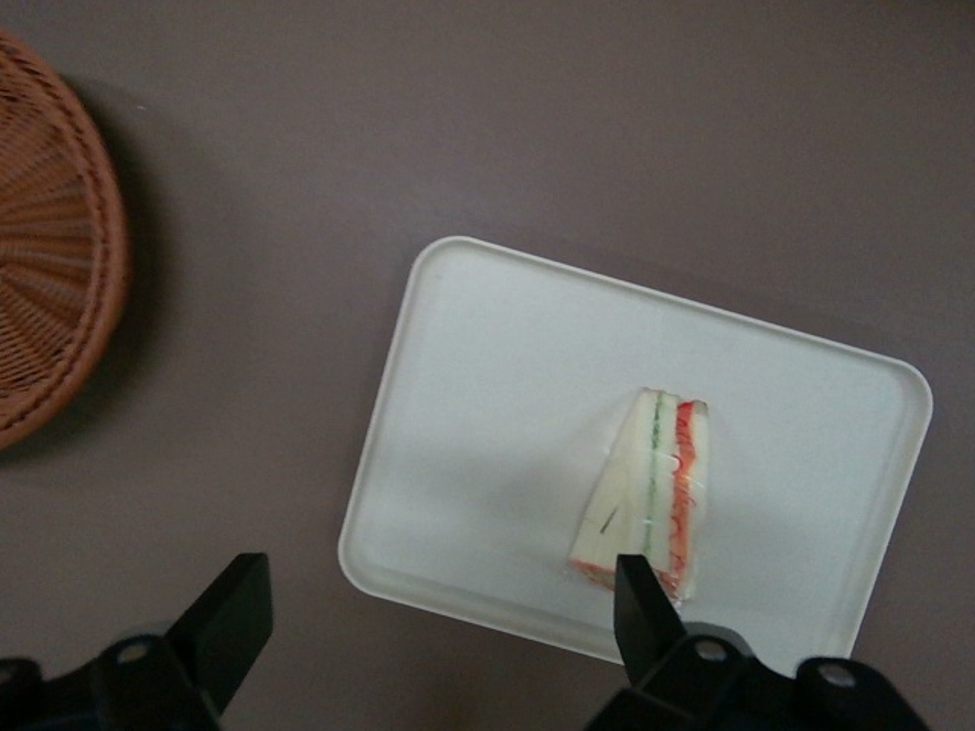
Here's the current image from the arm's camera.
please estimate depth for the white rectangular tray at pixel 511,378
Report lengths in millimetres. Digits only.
422
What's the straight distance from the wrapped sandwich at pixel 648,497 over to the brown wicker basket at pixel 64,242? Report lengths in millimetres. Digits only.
433
